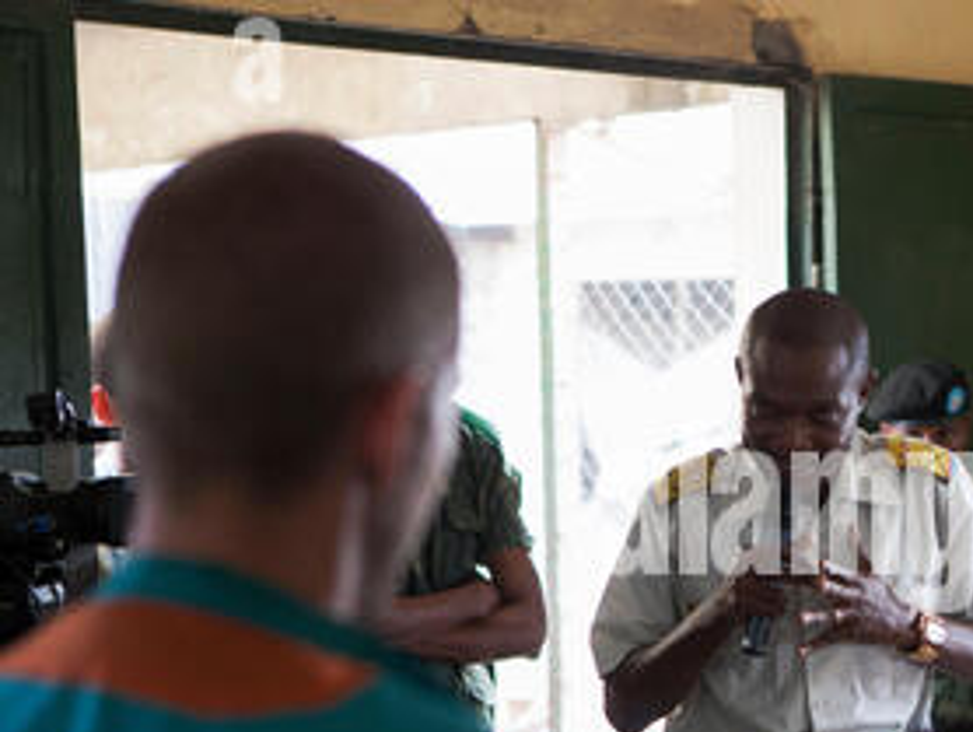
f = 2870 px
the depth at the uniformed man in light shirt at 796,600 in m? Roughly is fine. The camera is 3.8m from the uniformed man in light shirt at 796,600.
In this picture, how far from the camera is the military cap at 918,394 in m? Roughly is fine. About 4.8m from the camera.
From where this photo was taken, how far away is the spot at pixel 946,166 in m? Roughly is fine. I'd estimate 5.1m.
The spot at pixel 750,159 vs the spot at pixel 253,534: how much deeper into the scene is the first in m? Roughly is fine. 2.6m more distance.
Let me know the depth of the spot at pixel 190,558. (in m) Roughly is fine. Looks like 2.5m.
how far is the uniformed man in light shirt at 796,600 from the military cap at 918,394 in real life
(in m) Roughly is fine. About 1.1m, straight-line.
